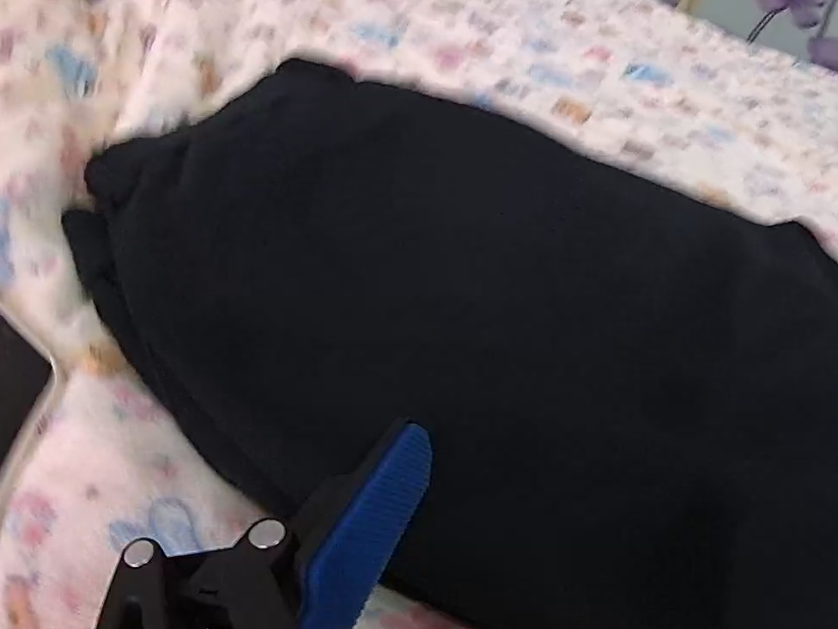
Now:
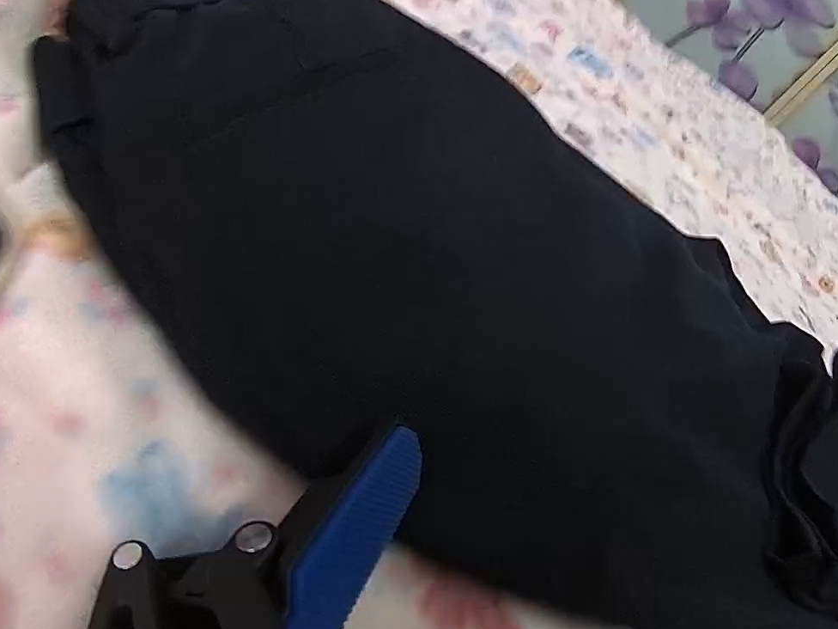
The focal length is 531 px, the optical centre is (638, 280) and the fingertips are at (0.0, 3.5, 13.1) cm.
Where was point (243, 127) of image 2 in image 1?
[240, 241]
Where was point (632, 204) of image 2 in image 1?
[689, 208]
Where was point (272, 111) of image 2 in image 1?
[267, 219]
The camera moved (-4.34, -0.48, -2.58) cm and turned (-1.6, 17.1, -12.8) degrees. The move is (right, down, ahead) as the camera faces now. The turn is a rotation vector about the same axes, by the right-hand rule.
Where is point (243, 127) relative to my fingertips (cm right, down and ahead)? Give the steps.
Same point in image 1: (240, 241)
Lens distortion: too large to triangulate
Depth ≈ 12.0 cm
Right of the camera ≈ -11.7 cm
Down from the camera ≈ -4.5 cm
From the fingertips = (right, down, depth) - fingertips = (-11.7, -4.5, 12.0) - (0.0, 3.5, 13.1) = (-11.7, -8.0, -1.1) cm
Would closing now pinch that exact spot? no
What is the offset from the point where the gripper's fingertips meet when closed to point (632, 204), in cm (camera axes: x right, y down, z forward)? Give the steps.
Same point in image 1: (689, 208)
Lens distortion: small
With the camera's turn undone = (689, 208) rotated by (1.6, -17.1, 12.8) degrees = (547, 187)
Parallax in x = 547 - 632 = -85 px
Pixels from centre = 547 - 638 = -91 px
Depth = (focal length × move right - pixels from centre × move ahead) / parallax = (531 × (-4.34) - (-91) × (-2.58)) / (-85) = (-2304.54 - 234.78) / (-85) = -2539.32 / (-85) = 29.9 cm
Right of the camera = (x - centre x) × depth / focal length = (632 - 638) × 29.9 / 531 = -0.3 cm
Down from the camera = (y - centre y) × depth / focal length = (204 - 280) × 29.9 / 531 = -4.3 cm
From the fingertips = (right, down, depth) - fingertips = (-0.3, -4.3, 29.9) - (0.0, 3.5, 13.1) = (-0.3, -7.8, 16.8) cm
Would closing now pinch that exact spot? no
